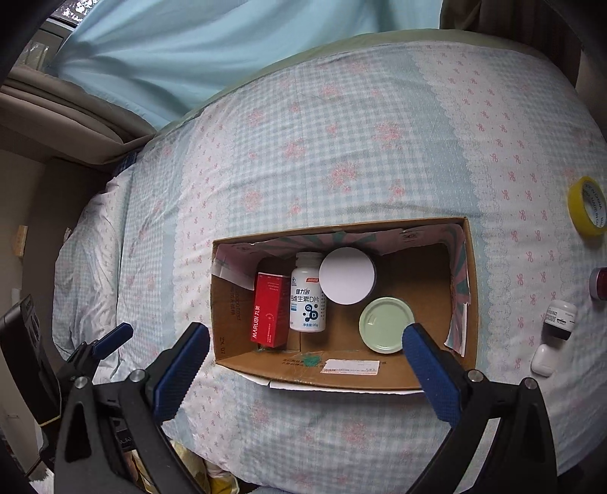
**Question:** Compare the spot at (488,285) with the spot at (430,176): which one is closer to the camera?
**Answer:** The spot at (488,285).

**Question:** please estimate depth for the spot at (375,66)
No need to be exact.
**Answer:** 0.33 metres.

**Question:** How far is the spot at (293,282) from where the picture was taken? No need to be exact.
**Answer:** 0.30 metres.

